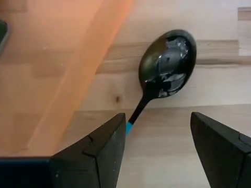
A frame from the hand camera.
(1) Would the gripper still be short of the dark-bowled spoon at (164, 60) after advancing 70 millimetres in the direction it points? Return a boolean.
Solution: false
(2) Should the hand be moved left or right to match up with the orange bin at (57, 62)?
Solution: left
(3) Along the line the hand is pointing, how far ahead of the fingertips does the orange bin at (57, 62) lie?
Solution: 52 millimetres
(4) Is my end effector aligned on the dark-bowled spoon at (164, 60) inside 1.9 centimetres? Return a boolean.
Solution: false
